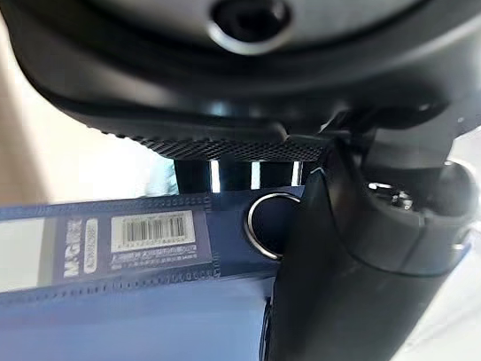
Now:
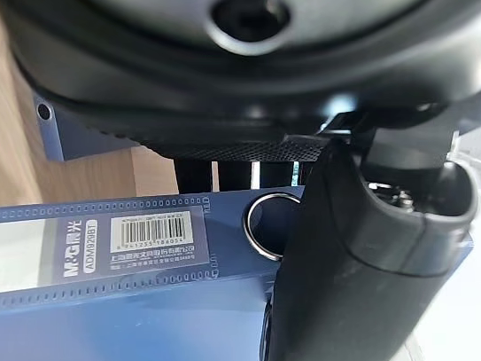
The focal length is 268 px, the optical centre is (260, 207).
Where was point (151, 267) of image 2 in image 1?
moved
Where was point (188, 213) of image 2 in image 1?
moved
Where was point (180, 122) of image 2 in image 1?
on the gripper
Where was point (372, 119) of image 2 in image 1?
on the gripper
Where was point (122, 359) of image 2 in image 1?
out of view
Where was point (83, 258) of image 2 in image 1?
moved
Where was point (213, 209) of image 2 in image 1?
moved
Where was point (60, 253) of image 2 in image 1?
moved
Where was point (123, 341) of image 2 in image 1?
out of view
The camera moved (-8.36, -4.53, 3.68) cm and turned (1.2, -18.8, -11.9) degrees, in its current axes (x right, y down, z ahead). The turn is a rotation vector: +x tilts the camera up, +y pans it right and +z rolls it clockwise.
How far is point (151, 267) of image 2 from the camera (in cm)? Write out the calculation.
In image 1: it moved, so can't triangulate
Estimated depth ≈ 10.2 cm
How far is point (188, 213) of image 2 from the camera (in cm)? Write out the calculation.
In image 1: it moved, so can't triangulate
Estimated depth ≈ 11.0 cm
